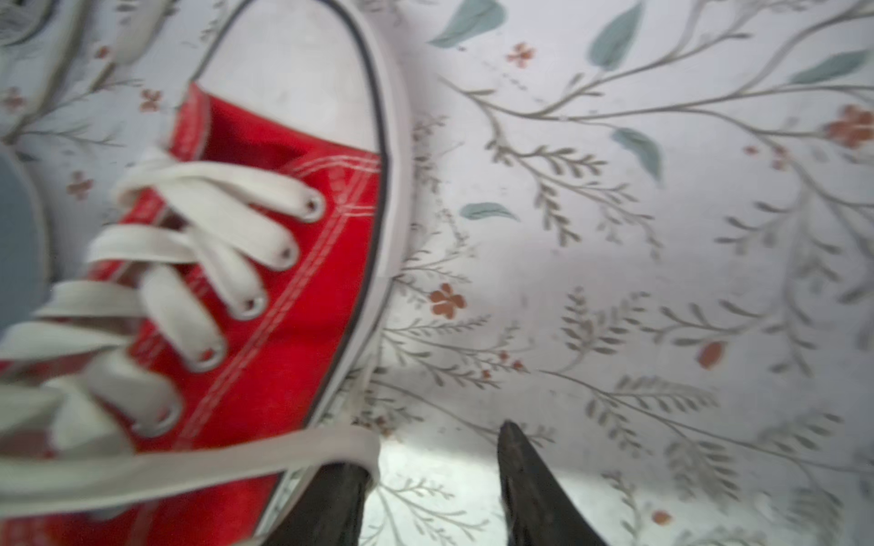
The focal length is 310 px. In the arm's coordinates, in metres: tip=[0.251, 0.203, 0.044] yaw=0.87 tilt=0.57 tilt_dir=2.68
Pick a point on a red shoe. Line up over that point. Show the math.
Red shoe: at (168, 408)
Going straight down, the gripper lands at: (447, 405)
Offset right in the picture ≈ -0.062 m
Offset up in the picture ≈ 0.016 m
Picture right, in the arm's axes = (cos(yaw), sin(yaw)) = (cos(0.87), sin(0.87)) = (0.645, 0.764)
Picture up, in the arm's axes = (-sin(yaw), cos(yaw)) = (-0.764, 0.645)
Move = offset right × picture right + offset up × picture up = -0.062 × (0.645, 0.764) + 0.016 × (-0.764, 0.645) = (-0.052, -0.037) m
New position = tip + move = (0.251, 0.203) + (-0.052, -0.037) = (0.199, 0.166) m
Length of the move = √((-0.052)² + (-0.037)²) = 0.064 m
Already lined up (within 0.02 m)? 0.064 ≥ 0.02, so no
